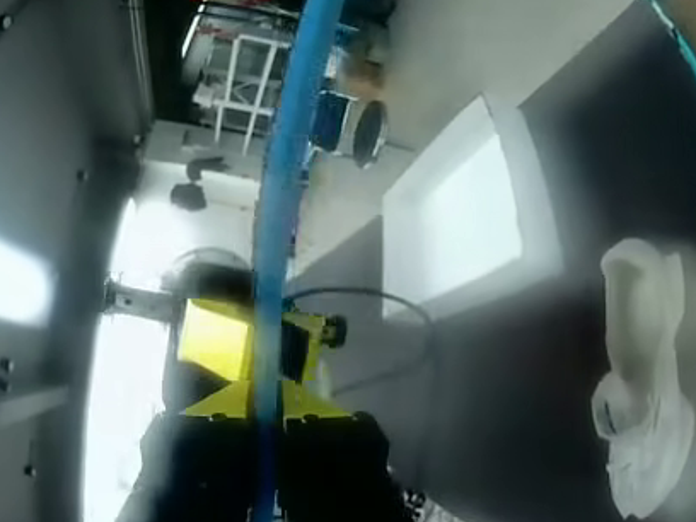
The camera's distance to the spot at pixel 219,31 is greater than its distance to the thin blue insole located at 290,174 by 2.64 m.
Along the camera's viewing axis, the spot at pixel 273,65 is 3.57 m out.
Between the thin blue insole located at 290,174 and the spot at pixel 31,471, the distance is 5.77 m.
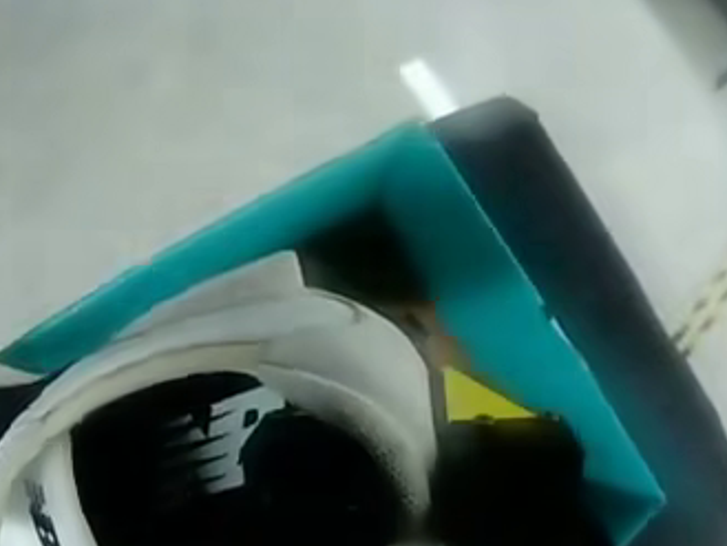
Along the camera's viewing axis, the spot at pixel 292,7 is 1.25 m out.
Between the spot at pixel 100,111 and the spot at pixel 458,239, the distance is 1.22 m.
